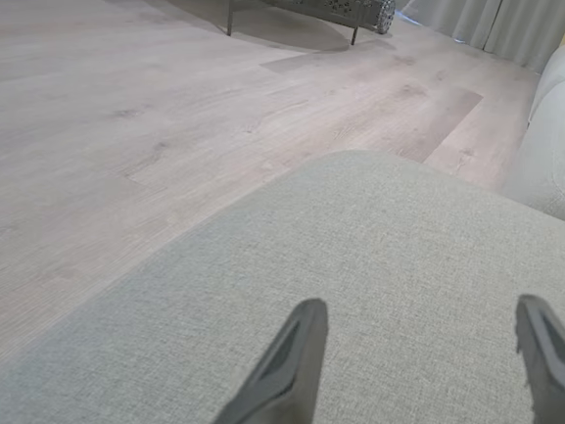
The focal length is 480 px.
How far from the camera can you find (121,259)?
873mm

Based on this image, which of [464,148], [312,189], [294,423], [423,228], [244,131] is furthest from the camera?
[464,148]

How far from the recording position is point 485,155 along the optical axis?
1.634m

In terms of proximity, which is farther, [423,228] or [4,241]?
[4,241]

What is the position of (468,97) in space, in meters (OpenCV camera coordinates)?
(0.887, -0.568, 2.253)

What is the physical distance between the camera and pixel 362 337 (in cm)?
26.8

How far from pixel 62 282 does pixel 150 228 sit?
19.1 centimetres

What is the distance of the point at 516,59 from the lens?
3445 mm

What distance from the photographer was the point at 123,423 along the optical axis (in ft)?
0.738

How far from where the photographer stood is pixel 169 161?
1182 millimetres

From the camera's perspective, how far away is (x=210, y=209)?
1.048 meters

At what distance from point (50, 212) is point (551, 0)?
11.608ft

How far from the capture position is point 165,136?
127.7cm

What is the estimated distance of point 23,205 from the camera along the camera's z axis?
0.963 m

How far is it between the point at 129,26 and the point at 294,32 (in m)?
0.811

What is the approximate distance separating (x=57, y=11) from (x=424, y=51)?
189.4cm

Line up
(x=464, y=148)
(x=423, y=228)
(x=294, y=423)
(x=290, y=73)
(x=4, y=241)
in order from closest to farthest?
(x=294, y=423) < (x=423, y=228) < (x=4, y=241) < (x=464, y=148) < (x=290, y=73)

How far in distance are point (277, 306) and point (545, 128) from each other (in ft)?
3.026

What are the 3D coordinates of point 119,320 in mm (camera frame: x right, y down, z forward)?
(-86, 60, 286)

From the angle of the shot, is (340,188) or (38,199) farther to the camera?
(38,199)

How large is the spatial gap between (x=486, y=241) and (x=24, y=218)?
2.638ft

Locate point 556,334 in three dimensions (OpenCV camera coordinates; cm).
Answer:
(5.0, 2.2, 7.8)

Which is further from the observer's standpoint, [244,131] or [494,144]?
[494,144]
